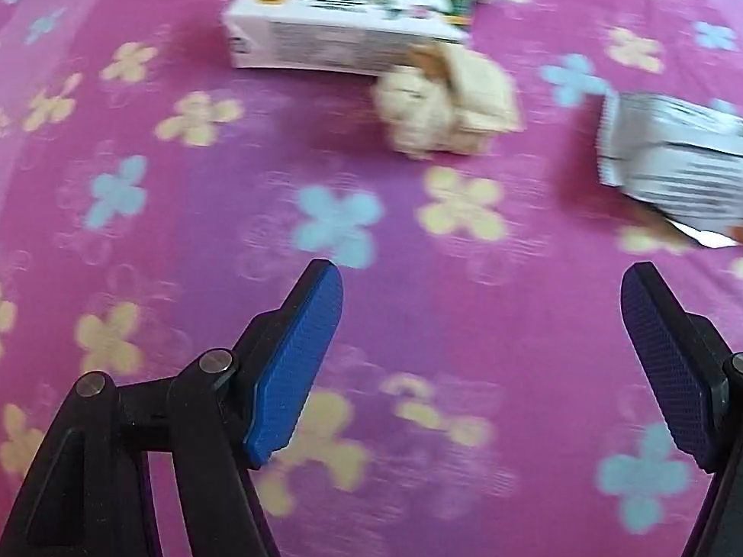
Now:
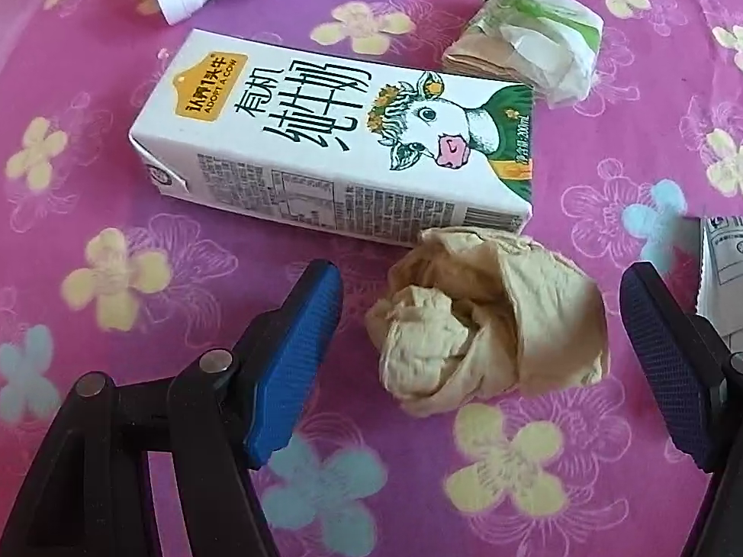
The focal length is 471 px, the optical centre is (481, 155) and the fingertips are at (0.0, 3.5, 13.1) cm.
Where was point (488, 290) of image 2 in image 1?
[438, 66]
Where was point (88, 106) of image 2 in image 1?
[169, 31]
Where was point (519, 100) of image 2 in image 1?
out of view
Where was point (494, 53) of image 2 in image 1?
out of view
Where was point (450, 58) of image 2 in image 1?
out of view
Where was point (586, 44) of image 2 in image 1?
out of view
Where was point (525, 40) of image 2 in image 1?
out of view
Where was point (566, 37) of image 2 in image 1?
out of view
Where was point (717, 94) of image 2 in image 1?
[622, 8]
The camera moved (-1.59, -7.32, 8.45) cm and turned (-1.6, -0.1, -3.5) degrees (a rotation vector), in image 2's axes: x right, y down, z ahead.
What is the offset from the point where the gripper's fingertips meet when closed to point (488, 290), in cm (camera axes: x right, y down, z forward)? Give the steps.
Same point in image 1: (438, 66)
Lens distortion: small
Without the rotation = (438, 66) rotated by (1.6, 0.1, 3.5) degrees = (445, 50)
Shift in y = 50 − 290 = -240 px
Pixels from centre = 50 − 155 = -105 px
Depth = (focal length × move down − pixels from centre × move ahead) ÷ shift = (471 × (-7.32) − (-105) × 8.45) ÷ (-240) = (-3447.72 − (-887.25)) ÷ (-240) = -2560.47 ÷ (-240) = 10.7 cm
Right of the camera = (x − centre x) × depth ÷ focal length = (488 − 481) × 10.7 ÷ 471 = 0.2 cm
Down from the camera = (y − centre y) × depth ÷ focal length = (290 − 155) × 10.7 ÷ 471 = 3.1 cm
Offset = (right, down, depth) − fingertips = (0.2, 3.1, 10.7) − (0.0, 3.5, 13.1) = (0.2, -0.4, -2.4) cm
If I closed now, would that point be between the fingertips? yes
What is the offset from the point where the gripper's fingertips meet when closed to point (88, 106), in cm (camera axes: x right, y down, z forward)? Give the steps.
Same point in image 1: (169, 31)
Lens distortion: too large to triangulate
Depth by eye ≈ 15.0 cm
Right of the camera ≈ -17.0 cm
Down from the camera ≈ -2.1 cm
Offset = (right, down, depth) − fingertips = (-17.0, -2.1, 15.0) − (0.0, 3.5, 13.1) = (-17.0, -5.6, 1.9) cm
If I closed now, would that point be between the fingertips? no
